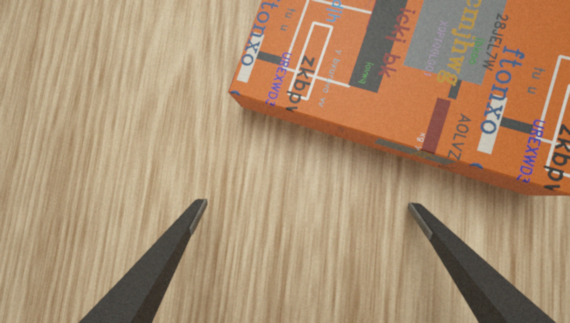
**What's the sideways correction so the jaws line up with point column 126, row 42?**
Just about 12.2 cm left.

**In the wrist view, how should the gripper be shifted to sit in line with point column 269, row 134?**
It needs 2.2 cm left and 2.8 cm up.

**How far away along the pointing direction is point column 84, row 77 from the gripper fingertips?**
Approx. 6.6 cm.

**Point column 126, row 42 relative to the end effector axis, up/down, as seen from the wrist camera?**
7.9 cm up.

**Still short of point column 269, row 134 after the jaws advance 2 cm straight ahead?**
Yes

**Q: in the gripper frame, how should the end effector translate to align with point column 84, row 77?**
Adjust 15.2 cm left and 5.7 cm up.

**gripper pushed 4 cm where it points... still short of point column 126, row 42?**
Yes

